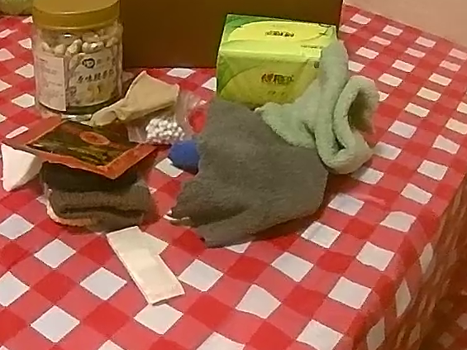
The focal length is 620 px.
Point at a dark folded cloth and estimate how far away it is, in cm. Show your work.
Position in the image: (97, 202)
Opposite edges: (45, 195), (153, 202)
Size in pixels = √((153 - 45)² + (202 - 195)²) = 108 px
Actual size ≈ 9.4 cm
Distance = focal length · actual size / size in pixels = 620 · 9.4 / 108 = 54.0 cm
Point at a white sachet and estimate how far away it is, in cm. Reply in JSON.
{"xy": [146, 264], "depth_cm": 50.3}
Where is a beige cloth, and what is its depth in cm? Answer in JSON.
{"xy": [142, 98], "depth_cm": 64.2}
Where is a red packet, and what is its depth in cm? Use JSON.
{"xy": [88, 148], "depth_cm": 55.4}
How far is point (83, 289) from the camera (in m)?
0.484
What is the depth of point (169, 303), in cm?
47.7
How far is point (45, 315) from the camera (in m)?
0.462
